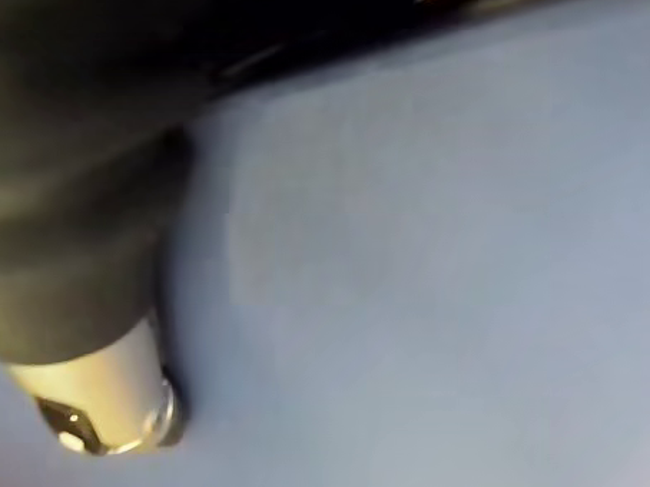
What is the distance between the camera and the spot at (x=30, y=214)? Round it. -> Roughly 6 cm.
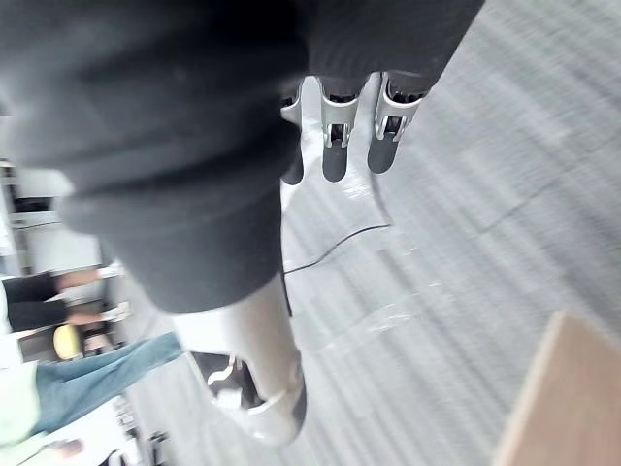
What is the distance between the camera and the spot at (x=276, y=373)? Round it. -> Roughly 8 cm.
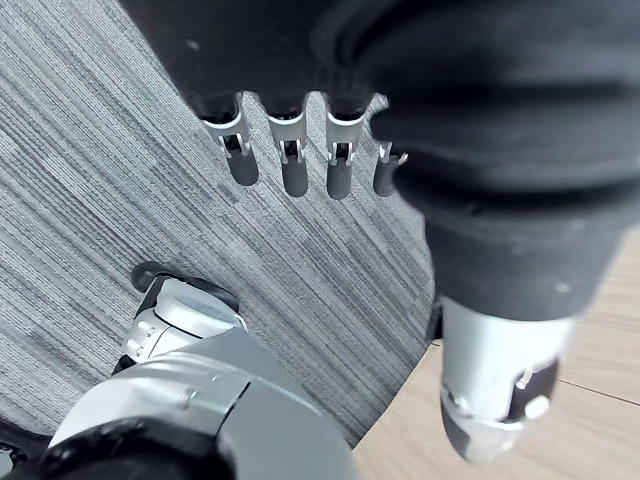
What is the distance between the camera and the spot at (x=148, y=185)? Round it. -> Roughly 55 cm.
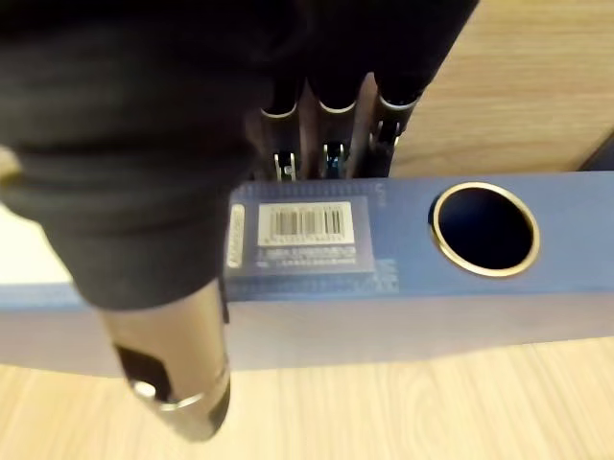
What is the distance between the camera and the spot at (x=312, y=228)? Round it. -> Roughly 10 cm.
